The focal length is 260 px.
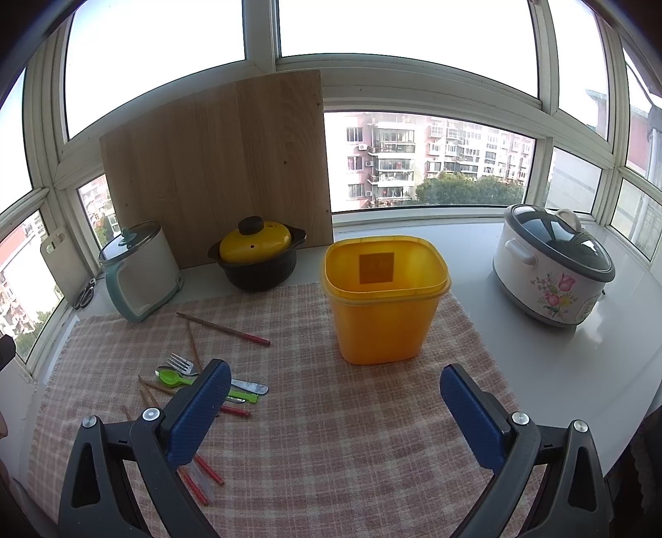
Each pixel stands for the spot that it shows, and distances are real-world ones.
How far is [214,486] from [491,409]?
31.3cm

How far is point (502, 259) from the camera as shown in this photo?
409 millimetres

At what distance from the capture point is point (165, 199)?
0.47 metres

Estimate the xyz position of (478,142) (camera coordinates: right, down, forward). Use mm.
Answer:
(448, -448, 597)

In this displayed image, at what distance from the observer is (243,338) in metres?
0.40

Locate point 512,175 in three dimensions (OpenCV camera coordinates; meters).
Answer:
(0.635, -0.398, 0.672)

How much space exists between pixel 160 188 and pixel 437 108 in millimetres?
704

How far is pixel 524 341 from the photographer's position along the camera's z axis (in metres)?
0.34

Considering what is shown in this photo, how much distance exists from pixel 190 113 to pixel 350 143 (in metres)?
0.40

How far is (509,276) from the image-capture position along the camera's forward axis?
0.39 metres

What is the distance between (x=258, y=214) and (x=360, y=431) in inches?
18.82

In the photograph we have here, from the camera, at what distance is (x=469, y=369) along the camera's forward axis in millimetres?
320

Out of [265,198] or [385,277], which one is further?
[265,198]

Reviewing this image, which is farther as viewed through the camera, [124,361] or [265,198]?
[265,198]

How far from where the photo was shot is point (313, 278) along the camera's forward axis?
0.51 metres

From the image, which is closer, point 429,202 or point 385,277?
point 385,277

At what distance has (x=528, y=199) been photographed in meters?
0.72

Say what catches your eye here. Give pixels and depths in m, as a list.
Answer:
- yellow bin (385, 298): 0.249 m
